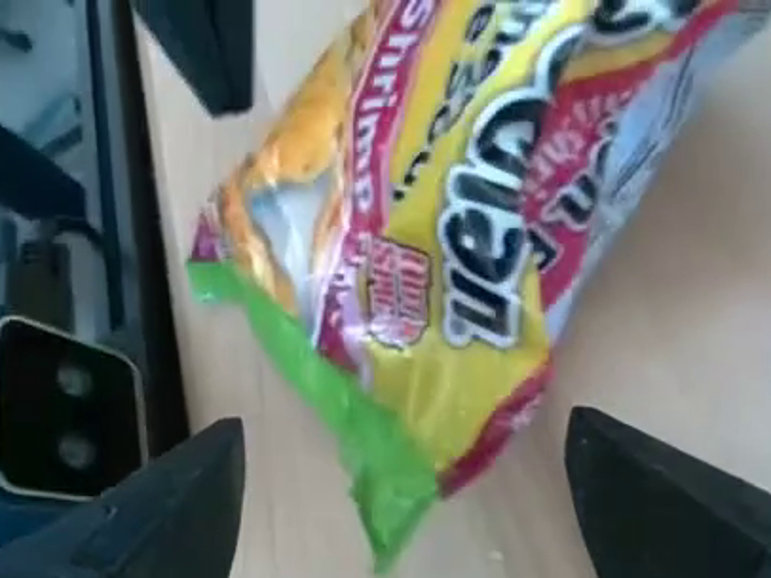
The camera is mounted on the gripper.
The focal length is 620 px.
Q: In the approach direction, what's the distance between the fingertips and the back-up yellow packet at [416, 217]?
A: 6mm
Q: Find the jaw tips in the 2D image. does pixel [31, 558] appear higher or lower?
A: lower
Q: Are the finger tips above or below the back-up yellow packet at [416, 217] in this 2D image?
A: below
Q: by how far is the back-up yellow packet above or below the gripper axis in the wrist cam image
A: 39mm up
